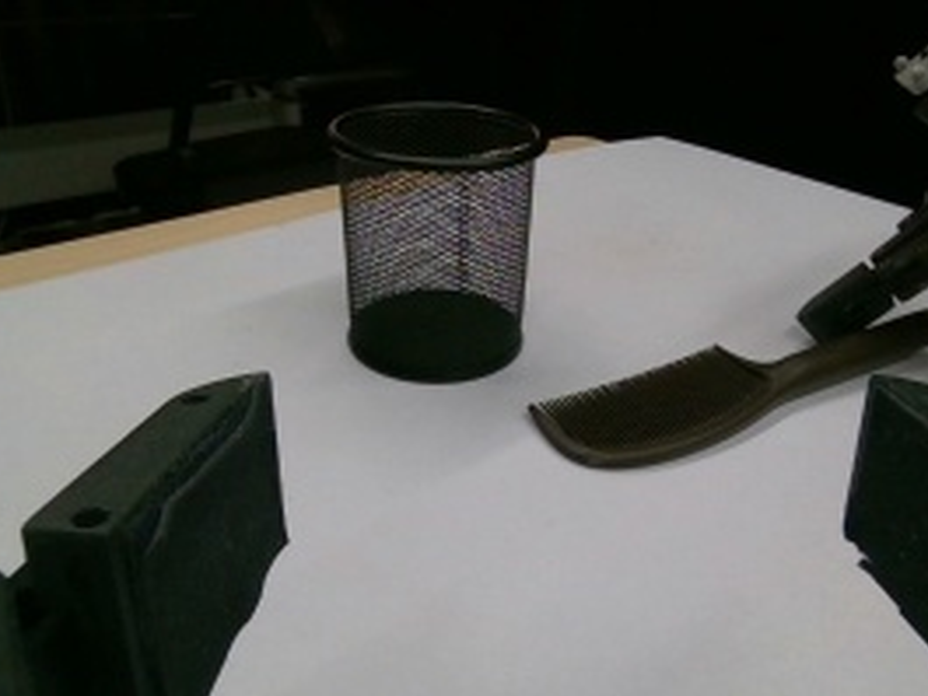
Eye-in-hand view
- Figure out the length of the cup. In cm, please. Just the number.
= 12.8
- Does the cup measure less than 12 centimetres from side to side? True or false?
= True.
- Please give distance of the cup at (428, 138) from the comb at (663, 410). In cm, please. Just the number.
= 16.2
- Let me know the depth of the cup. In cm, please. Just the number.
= 34.4
